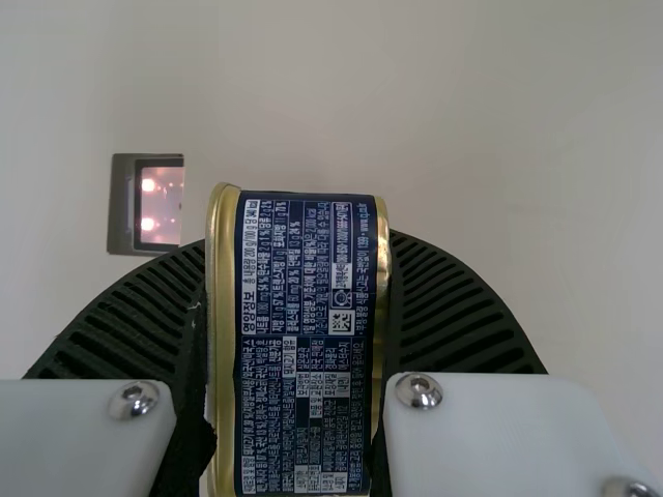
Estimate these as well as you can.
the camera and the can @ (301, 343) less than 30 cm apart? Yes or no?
Yes
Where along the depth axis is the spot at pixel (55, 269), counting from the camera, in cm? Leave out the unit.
26.5
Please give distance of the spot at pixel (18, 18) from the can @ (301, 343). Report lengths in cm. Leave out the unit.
33.0
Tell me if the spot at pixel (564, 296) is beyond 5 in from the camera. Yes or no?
Yes
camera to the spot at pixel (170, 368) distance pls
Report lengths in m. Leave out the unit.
0.082
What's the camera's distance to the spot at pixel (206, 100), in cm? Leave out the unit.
24.1
